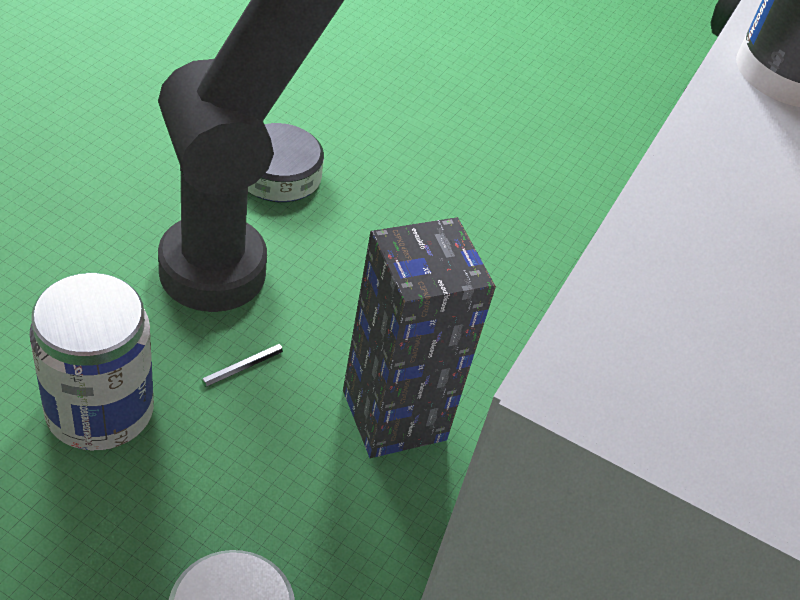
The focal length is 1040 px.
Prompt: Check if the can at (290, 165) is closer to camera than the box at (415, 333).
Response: no

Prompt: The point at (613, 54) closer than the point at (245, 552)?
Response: no

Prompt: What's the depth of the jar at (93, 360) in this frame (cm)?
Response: 71.8 cm

